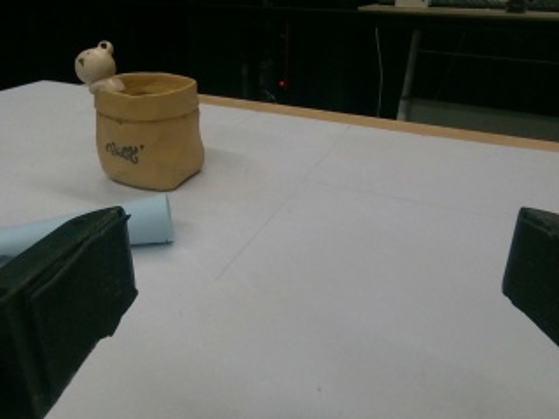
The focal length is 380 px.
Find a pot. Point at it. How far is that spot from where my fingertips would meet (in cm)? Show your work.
Where the fingertips would meet: at (315, 231), depth: about 11.2 cm
Pot: at (149, 131), depth: about 27.5 cm
Ahead = object depth - fingertip depth = 27.5 - 11.2 = 16.3 cm
Right of the fingertips: about -10.8 cm
Down from the fingertips: about -6.3 cm
Total distance = sqrt(ahead^2 + right^2 + down^2) = sqrt(16.3^2 + (-10.8)^2 + (-6.3)^2) = 20.5 cm
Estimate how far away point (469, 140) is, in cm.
39.4
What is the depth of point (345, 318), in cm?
19.0
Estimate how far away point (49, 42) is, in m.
1.184
